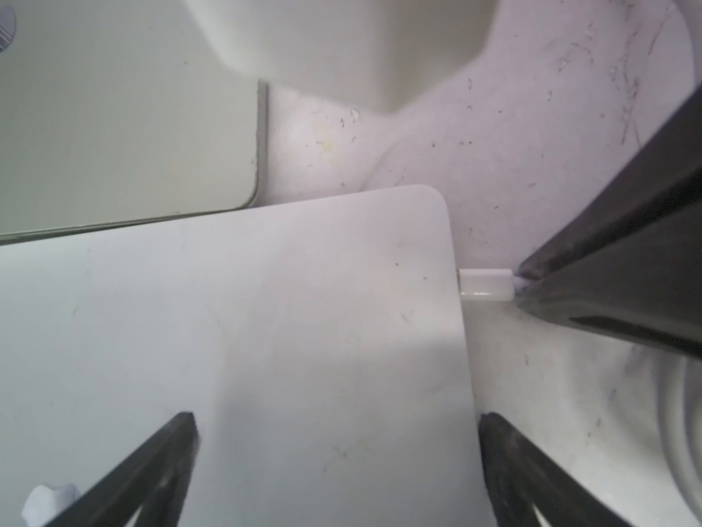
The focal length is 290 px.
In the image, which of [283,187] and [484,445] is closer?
[484,445]

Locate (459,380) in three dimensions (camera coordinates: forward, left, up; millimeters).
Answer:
(99, -36, -36)

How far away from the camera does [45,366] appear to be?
0.393 ft

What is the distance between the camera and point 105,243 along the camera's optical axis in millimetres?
123

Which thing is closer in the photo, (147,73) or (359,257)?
(359,257)

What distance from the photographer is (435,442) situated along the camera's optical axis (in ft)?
0.320

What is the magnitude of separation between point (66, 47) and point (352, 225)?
169 mm

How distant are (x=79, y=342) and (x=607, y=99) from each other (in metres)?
0.229

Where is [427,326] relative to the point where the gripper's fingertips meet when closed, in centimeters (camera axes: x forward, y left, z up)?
(0.7, -2.9, 2.9)

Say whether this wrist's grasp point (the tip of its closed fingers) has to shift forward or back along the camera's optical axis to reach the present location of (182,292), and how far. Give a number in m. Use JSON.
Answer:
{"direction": "forward", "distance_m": 0.020}

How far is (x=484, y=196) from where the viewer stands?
116 mm

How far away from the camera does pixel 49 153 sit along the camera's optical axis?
0.132 m

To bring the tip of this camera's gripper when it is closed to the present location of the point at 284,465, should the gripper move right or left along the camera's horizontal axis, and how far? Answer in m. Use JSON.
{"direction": "left", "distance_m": 0.021}

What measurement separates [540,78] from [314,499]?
170 millimetres

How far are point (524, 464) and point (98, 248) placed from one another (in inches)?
6.62

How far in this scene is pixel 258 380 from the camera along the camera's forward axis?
10.7 cm

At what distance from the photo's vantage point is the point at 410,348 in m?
0.102

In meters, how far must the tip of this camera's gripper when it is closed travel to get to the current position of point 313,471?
0.021

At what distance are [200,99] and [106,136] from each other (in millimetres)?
47

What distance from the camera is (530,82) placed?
0.119m

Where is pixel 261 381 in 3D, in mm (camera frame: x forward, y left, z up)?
(107, 33, -40)

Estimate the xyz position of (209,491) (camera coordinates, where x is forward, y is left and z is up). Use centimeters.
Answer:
(10.4, 5.0, -7.6)

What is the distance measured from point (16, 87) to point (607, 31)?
0.270 m

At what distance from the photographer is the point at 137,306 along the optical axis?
118 mm

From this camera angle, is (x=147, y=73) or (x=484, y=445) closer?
(x=484, y=445)
